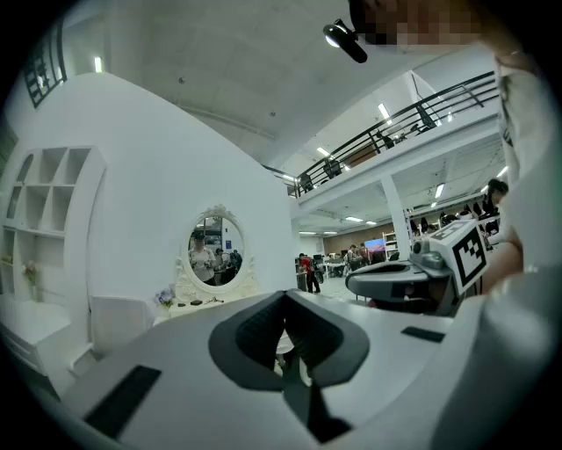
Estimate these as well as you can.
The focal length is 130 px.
Q1. Compare the point at (277, 216) with the point at (363, 184): which one is closer to the camera?
A1. The point at (277, 216).

Q2. closer to camera: the point at (335, 182) or the point at (327, 131)?
A2. The point at (335, 182).

Q3. Is the point at (335, 212) less than 3 m from the camera?
A3. Nope.

Q4. How far is the point at (362, 189) from me, looking through this camera?
A4. About 2.28 m.

Q5. Using depth, how far is the point at (362, 189) from the point at (363, 184)?
A5. About 0.15 m.

Q6. Determine whether the point at (219, 119) is located at a distance greater than 2.3 m from the camera.
A6. Yep.

